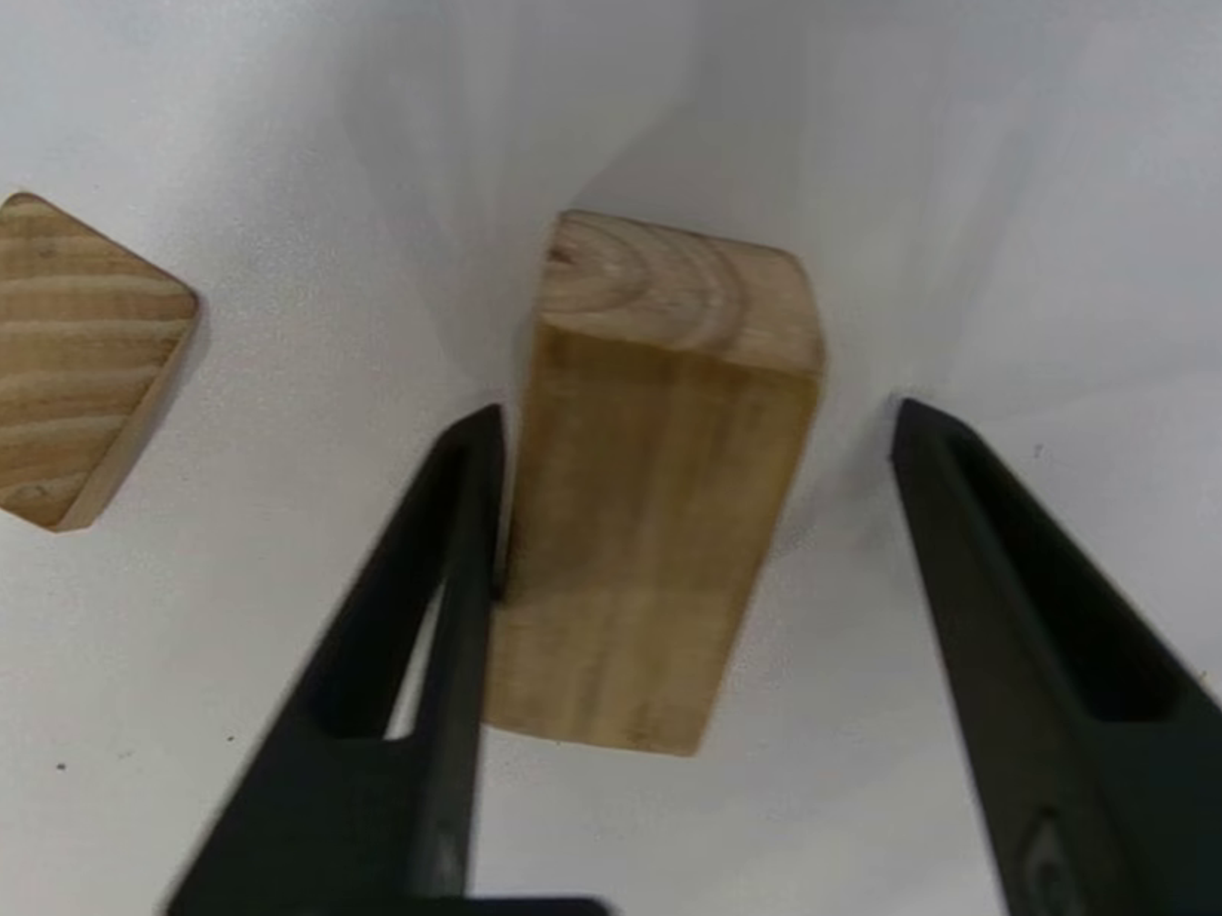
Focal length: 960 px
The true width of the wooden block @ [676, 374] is 3.1 cm.
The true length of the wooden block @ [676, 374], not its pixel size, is 7.1 cm.
